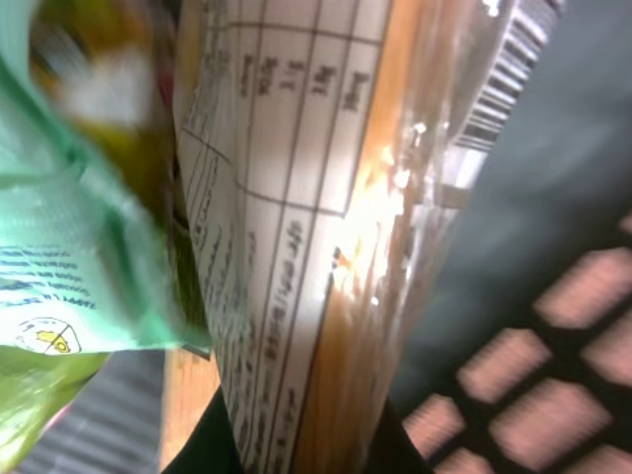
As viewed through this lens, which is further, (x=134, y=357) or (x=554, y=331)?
(x=134, y=357)

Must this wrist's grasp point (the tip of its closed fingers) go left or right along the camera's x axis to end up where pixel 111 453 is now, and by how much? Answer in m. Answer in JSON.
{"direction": "left", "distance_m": 0.088}

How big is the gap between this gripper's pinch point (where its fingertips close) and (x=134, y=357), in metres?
0.101

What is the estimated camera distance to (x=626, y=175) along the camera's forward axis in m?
0.150

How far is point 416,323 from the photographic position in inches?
6.94

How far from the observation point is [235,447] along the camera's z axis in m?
0.062

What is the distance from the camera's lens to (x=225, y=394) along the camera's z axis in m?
0.068

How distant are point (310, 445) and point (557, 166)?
0.450 feet

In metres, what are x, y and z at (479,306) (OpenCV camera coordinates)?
(0.064, 0.027, 0.171)

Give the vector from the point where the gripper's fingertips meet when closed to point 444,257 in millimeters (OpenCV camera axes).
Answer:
(55, -26, 69)

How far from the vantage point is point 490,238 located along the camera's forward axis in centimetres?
16.4

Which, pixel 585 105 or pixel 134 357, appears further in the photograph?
pixel 134 357

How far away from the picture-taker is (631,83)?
144mm

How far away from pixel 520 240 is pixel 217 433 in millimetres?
138

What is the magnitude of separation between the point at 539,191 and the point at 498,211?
15 millimetres

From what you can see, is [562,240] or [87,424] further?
[87,424]

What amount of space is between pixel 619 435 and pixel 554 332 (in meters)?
0.035

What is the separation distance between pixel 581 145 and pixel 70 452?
246mm

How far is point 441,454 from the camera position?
0.506 feet

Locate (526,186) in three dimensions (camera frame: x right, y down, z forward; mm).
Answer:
(74, -18, 157)

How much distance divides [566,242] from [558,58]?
0.205ft

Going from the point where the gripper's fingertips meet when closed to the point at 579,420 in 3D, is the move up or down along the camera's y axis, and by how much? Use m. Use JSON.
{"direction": "down", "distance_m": 0.018}

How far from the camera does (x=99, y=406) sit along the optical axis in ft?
0.594

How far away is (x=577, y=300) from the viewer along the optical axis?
0.473 ft

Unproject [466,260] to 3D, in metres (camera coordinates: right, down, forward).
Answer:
(0.057, 0.009, 0.167)
